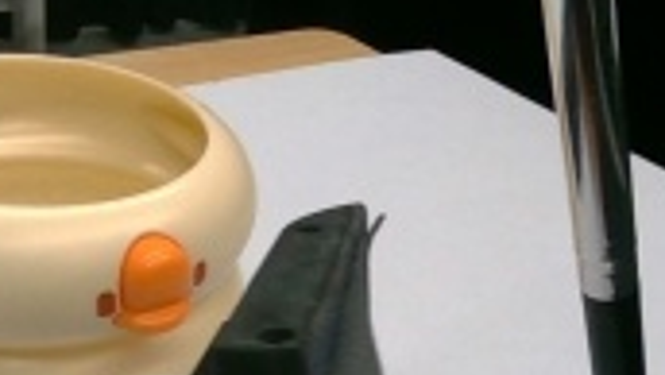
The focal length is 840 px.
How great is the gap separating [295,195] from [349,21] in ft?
3.71

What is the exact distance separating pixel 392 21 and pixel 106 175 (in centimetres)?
135.3

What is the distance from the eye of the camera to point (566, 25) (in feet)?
0.27

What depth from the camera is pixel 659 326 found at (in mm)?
354

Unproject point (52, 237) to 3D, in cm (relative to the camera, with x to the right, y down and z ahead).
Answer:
(-5.6, 1.0, 17.9)

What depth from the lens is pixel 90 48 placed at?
237.4 cm

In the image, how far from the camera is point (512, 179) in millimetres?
459

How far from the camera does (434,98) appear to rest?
0.54 meters

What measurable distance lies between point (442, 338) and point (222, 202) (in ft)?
0.49

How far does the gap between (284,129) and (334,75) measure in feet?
0.32

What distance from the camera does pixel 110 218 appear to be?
0.608 ft

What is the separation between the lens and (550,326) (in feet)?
1.12

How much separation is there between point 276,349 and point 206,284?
128mm

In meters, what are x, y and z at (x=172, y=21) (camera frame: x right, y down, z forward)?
(-0.444, -0.470, 2.510)

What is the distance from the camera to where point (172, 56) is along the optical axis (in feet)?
1.89

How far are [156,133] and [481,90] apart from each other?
357 millimetres

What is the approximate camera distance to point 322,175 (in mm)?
424

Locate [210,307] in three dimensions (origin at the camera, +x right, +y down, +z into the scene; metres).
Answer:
(-0.030, 0.030, 0.215)

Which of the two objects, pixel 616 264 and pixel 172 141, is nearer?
pixel 616 264
